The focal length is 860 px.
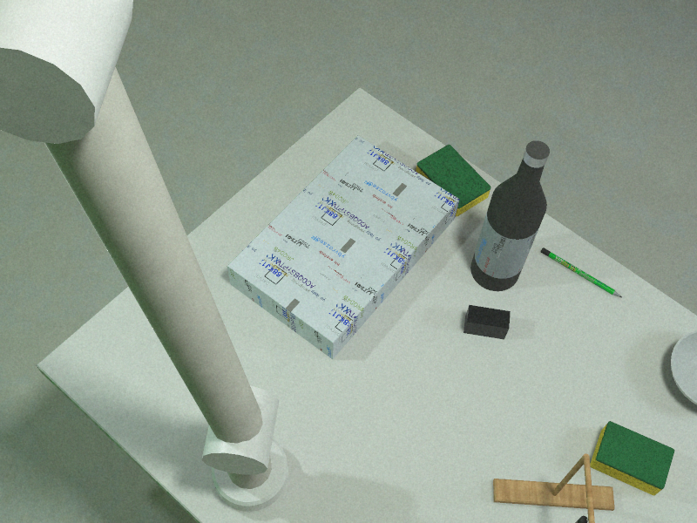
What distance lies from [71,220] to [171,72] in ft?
1.723

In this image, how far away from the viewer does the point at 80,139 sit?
507mm

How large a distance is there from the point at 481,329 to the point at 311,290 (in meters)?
0.256

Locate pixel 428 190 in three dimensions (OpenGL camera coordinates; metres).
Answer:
(0.124, 0.111, -1.337)

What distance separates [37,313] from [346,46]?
3.648 ft

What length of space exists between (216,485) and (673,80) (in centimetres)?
185.7

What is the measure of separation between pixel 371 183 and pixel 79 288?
95.9 cm

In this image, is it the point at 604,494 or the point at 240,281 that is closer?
the point at 604,494

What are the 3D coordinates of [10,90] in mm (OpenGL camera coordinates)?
(-179, 90, -453)

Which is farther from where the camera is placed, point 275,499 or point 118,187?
point 275,499

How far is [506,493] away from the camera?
114.5 cm

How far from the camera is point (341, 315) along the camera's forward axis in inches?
48.10

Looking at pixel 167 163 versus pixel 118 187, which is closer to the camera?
pixel 118 187

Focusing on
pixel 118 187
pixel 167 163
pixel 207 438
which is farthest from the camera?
pixel 167 163

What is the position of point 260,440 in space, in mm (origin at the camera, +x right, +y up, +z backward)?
(-99, -203, -974)

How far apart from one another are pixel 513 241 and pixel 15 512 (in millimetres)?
1188

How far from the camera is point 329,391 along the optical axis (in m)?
1.224

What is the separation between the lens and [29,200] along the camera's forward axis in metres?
2.127

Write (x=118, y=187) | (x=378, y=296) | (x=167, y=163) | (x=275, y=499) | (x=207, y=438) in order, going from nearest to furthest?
(x=118, y=187), (x=207, y=438), (x=275, y=499), (x=378, y=296), (x=167, y=163)

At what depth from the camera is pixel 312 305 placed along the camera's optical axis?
4.029 feet

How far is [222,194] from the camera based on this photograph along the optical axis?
215.4 cm

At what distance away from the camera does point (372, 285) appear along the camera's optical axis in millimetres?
1248

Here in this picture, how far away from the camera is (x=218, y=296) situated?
129.5 cm
